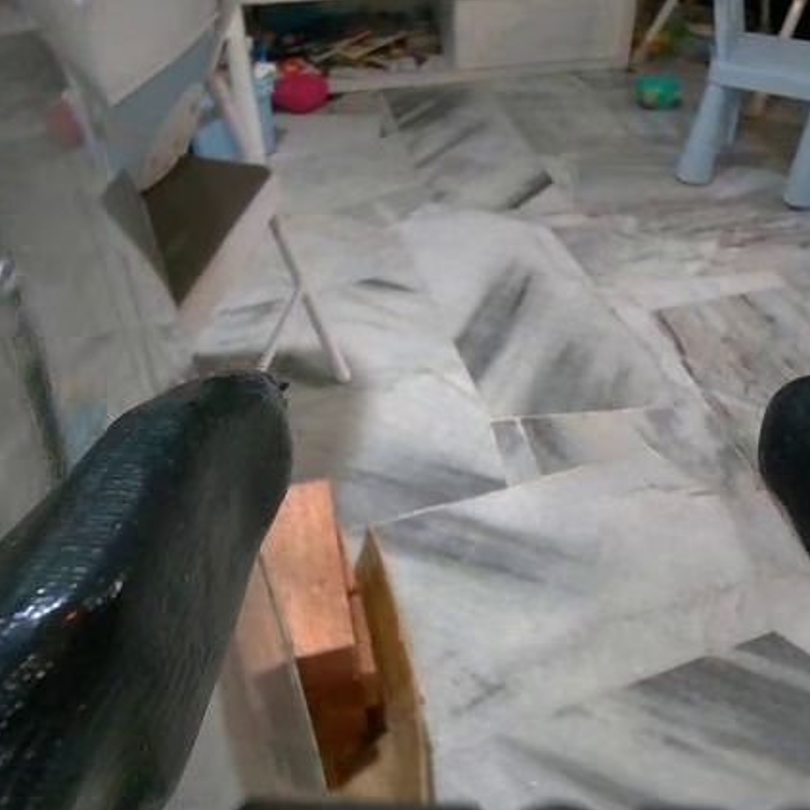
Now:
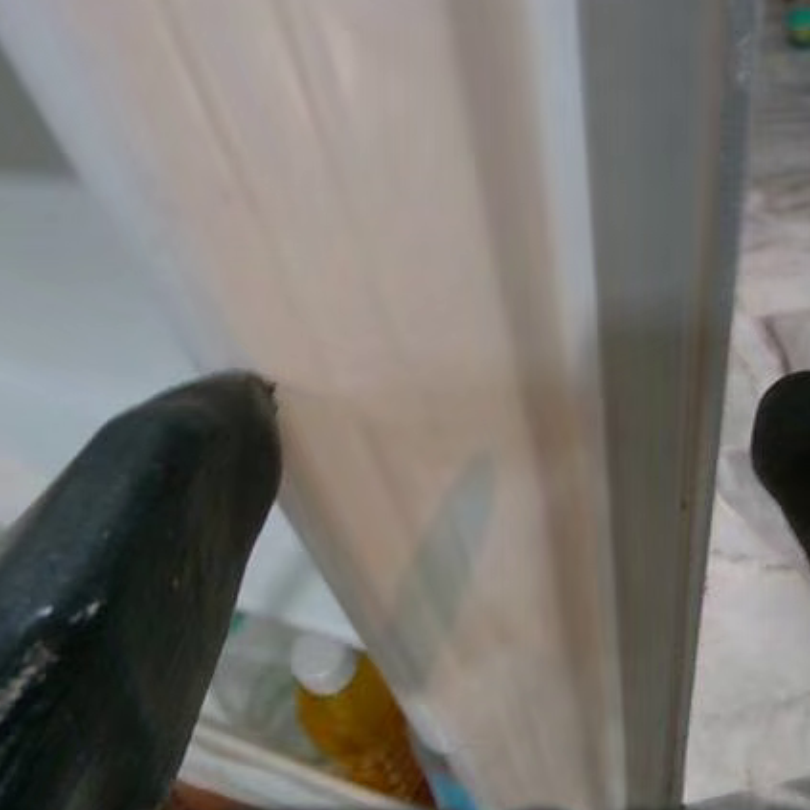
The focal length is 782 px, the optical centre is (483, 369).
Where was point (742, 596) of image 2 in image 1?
[676, 516]
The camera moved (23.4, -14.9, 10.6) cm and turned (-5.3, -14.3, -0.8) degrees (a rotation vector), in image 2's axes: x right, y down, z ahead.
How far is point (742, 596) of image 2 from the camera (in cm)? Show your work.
Match in image 1: (676, 516)
Lens distortion: small
With the camera's turn undone = (676, 516) rotated by (5.3, 14.3, 0.8) degrees = (895, 457)
Disparity in x = 895 − 742 = 153 px
Pixels from centre = 895 − 483 = 412 px
Depth = (focal length × move right − pixels from centre × move ahead) / disparity = (782 × 23.4 − 412 × 10.6) / 153 = (18298.8 − 4367.2) / 153 = 13931.6 / 153 = 91.1 cm
